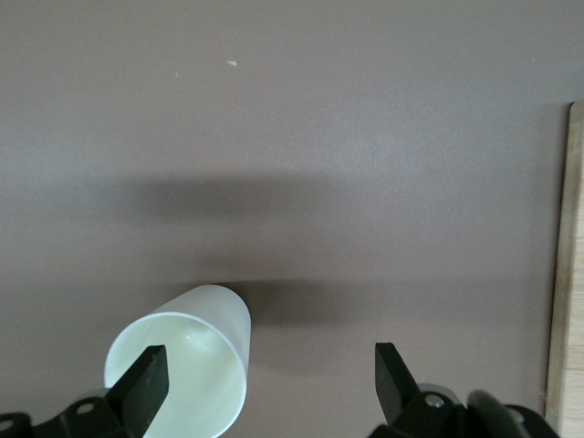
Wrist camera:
how far forward along the gripper's axis is the wooden cutting board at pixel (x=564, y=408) relative to the finger tips
Report lengths in inches. Roughly is fine. Around 3 inches.
Aligning with the white cup. Lateral correction? Vertical correction? Report lengths in inches. Roughly is fine. 2 inches left / 2 inches down.
Work out how far left or right the wooden cutting board is from the claw. Report lengths in inches. Roughly is fine. 8 inches right.
